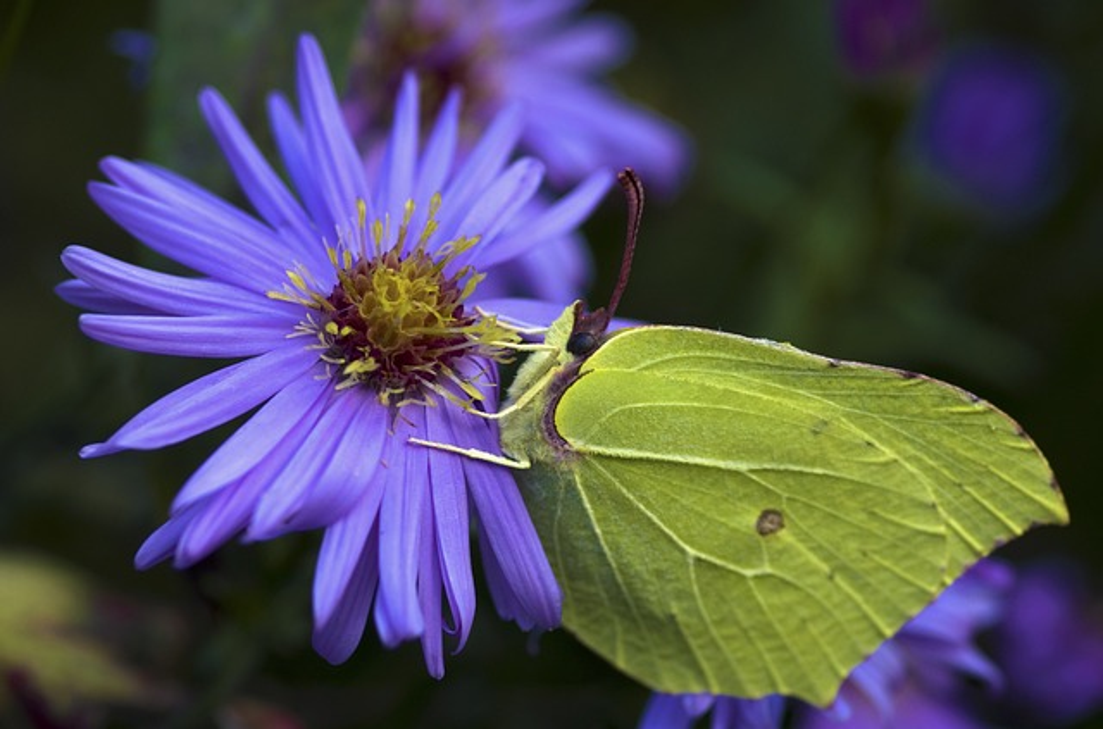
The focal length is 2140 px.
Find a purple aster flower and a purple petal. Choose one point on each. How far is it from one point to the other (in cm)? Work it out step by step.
Purple aster flower: at (338, 357), depth ≈ 11.9 cm
Purple petal: at (452, 524), depth ≈ 11.3 cm
Gap across the image ≈ 1.1 cm
Depth gap = 11.9 − 11.3 = 0.6 cm
Total distance = √(gap across the image² + depth gap²) = √(1.1² + 0.6²) = 1.3 cm
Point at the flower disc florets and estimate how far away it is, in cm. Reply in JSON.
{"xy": [400, 316], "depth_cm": 12.0}
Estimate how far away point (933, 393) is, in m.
0.117
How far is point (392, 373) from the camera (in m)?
0.120
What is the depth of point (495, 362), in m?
0.124
